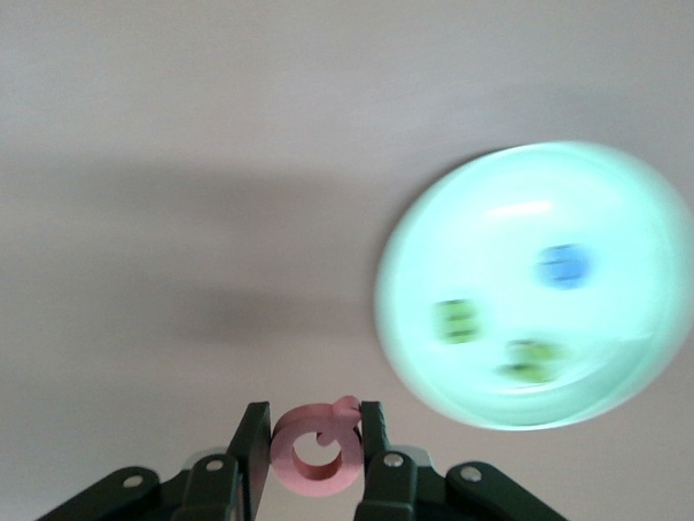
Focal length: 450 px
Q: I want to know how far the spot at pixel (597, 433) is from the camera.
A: 34.4 centimetres
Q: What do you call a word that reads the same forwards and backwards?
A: A word that reads the same in both directions is called a palindrome.
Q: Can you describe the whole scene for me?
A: A black two-fingered gripper holds a small pink ring-shaped piece above a plain greyish surface. To the right is a pale turquoise dish with one blue and two green pieces in it. The picture is somewhat blurry, and a soft shadow falls across the surface on the left.
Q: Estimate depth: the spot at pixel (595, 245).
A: 30.6 centimetres
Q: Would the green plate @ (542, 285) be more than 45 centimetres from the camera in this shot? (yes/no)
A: no
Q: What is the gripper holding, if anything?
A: A pink ring-shaped piece
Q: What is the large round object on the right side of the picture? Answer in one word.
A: Plate
